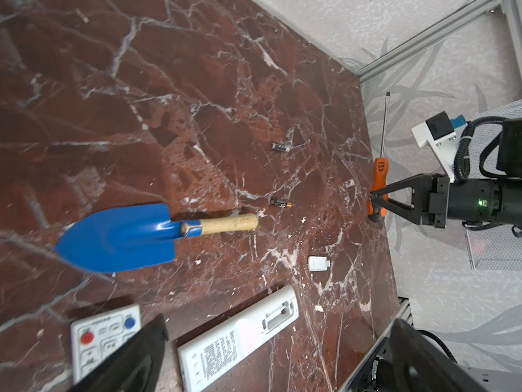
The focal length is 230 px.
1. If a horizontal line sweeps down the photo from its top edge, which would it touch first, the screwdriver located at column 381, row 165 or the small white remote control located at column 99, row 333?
the screwdriver
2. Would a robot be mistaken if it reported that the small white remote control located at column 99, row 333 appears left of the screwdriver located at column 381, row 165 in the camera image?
no
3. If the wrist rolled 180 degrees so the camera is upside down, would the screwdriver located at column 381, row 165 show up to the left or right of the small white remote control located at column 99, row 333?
left
